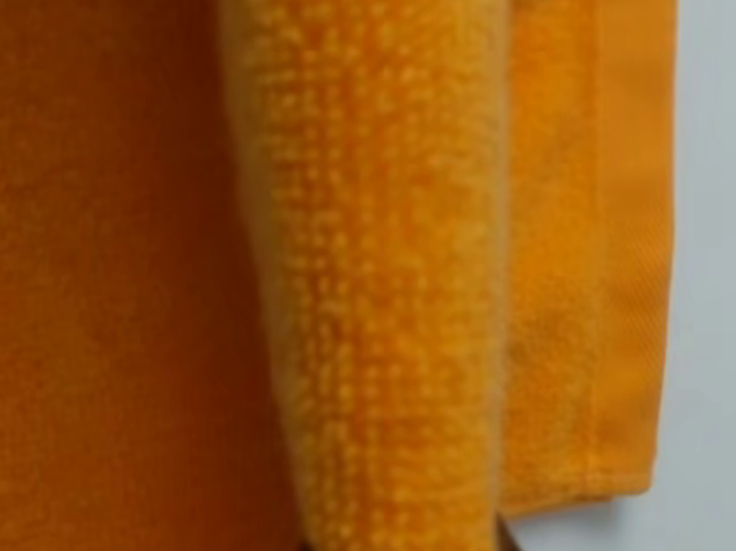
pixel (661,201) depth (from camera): 23.9 centimetres
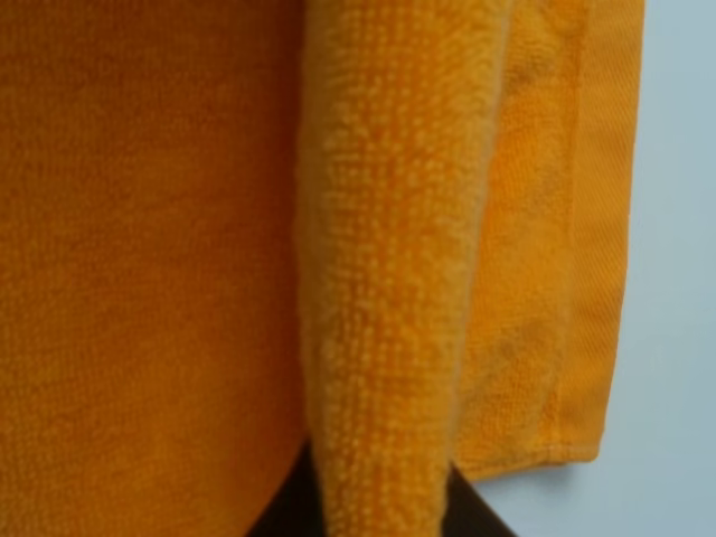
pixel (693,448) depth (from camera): 23.8 centimetres
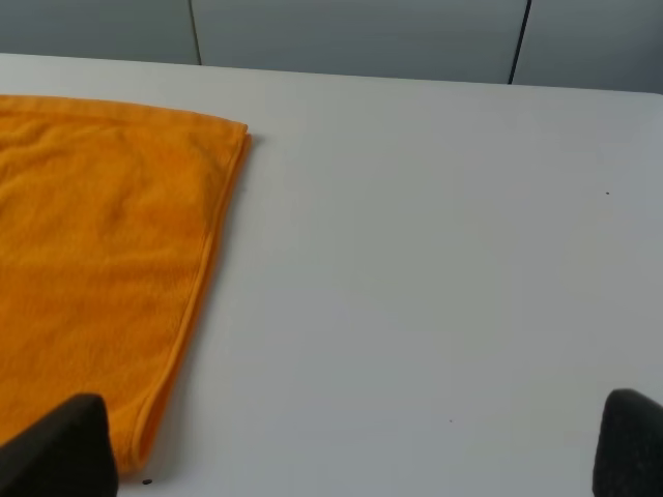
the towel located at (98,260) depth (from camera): 45.3 centimetres
